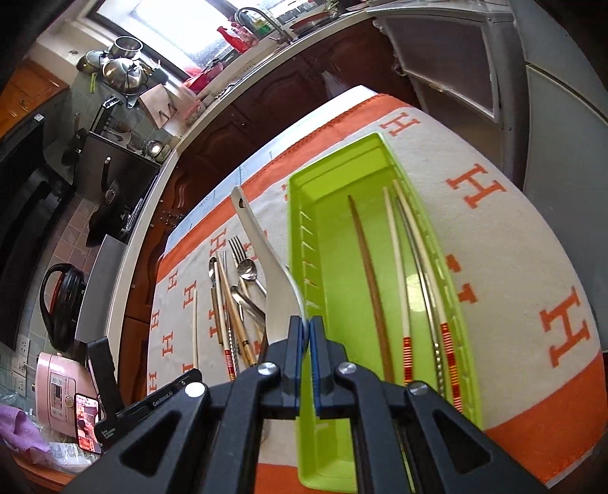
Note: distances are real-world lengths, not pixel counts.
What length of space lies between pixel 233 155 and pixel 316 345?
111.6cm

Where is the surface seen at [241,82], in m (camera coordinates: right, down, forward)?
(-0.272, -0.761, 0.742)

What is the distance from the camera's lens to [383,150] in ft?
0.72

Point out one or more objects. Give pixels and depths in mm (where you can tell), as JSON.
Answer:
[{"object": "white spoon", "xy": [262, 251]}, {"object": "tray", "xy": [308, 213], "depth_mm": 256}]

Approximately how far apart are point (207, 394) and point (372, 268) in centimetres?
16.9

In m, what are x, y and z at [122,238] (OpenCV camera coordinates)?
(-0.658, -0.082, 0.641)

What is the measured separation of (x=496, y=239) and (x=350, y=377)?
166mm

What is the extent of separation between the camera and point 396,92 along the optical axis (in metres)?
0.81

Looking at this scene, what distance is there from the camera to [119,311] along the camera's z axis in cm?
45.1

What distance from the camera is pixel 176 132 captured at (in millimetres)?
999

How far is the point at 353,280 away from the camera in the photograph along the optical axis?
0.21m

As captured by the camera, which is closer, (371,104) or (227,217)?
(371,104)

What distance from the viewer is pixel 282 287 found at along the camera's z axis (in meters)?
0.14

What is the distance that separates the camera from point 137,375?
43.1 centimetres

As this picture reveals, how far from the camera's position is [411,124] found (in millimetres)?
245

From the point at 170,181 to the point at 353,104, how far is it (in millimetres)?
804

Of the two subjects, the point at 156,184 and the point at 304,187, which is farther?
the point at 156,184

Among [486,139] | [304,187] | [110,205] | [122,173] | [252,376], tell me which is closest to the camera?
[252,376]
